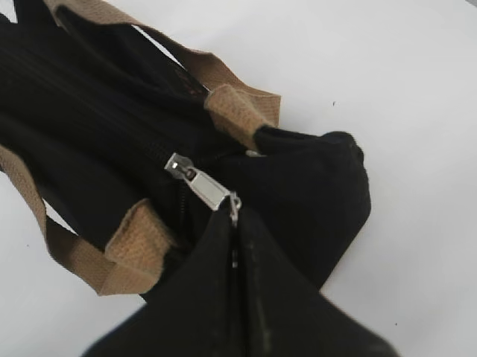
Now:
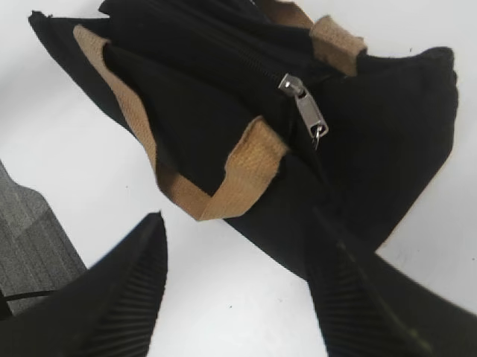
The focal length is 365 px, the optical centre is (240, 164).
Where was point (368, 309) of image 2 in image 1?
on the gripper
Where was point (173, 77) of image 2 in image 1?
[46, 145]
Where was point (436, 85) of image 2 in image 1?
[340, 169]
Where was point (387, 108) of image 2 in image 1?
[290, 190]
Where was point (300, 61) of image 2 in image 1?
[192, 136]
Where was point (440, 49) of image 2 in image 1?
[339, 134]
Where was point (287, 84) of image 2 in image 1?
[174, 165]
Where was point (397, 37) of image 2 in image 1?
[320, 92]
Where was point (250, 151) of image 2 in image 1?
[131, 241]
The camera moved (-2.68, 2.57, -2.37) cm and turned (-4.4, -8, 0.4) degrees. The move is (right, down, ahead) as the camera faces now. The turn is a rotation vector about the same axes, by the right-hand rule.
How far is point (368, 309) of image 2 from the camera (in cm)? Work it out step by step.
In image 1: it moves with the camera, so can't triangulate
Depth ≈ 7.1 cm
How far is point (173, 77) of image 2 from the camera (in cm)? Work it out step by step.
In image 1: (46, 145)
Lens distortion: small
With the camera's turn undone = (46, 145) rotated by (4.4, 8, -0.4) degrees = (106, 120)
Disparity in x = 106 - 173 = -67 px
Pixels from centre = 106 - 240 = -134 px
Depth = (focal length · move right - pixels from centre · move ahead) / disparity = (365 · (-2.68) - (-134) · (-2.37)) / (-67) = (-978.2 - 317.58) / (-67) = -1295.78 / (-67) = 19.3 cm
